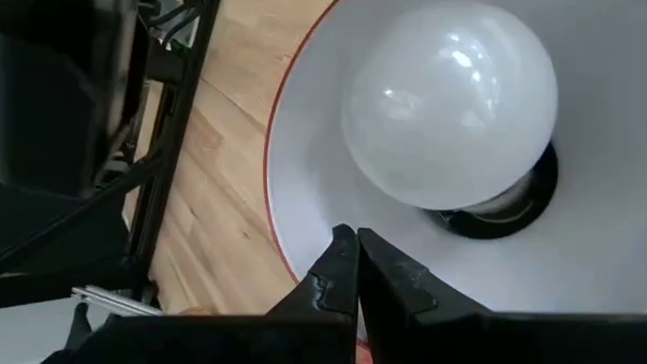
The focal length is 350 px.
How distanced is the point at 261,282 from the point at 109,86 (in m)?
0.32

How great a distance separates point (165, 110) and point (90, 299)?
0.32 metres

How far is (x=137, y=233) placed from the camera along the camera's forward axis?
0.60 m

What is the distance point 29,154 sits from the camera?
74 mm

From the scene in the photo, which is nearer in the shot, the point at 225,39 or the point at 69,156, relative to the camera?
the point at 69,156

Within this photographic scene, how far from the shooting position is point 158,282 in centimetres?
57.1

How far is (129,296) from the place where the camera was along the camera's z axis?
1.887 feet

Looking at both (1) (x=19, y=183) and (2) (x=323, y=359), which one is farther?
(1) (x=19, y=183)

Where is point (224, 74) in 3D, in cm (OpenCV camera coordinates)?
(-12.5, -13.6, 44.1)

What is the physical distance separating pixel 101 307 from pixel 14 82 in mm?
596

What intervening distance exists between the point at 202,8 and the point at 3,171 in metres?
0.46

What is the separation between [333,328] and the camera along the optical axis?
0.111 feet

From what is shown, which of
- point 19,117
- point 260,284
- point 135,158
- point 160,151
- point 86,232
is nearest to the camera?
point 19,117

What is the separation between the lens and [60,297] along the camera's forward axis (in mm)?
524

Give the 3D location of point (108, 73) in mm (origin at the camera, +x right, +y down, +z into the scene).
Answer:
(-45, -23, 73)

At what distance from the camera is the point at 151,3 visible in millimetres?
537

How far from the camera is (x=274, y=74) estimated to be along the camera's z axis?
0.37 m
